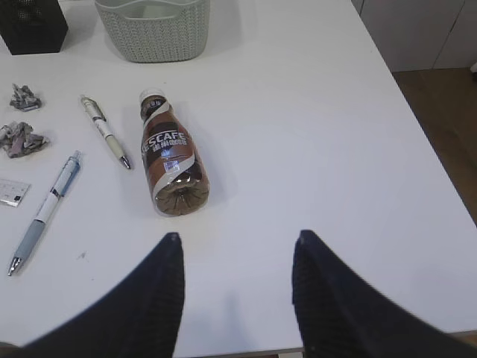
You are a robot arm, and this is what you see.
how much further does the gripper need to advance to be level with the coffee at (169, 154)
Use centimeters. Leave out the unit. 23.1
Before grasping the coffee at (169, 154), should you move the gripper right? no
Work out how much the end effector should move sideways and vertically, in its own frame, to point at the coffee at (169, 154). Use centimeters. 6.1 to the left and 6.5 down
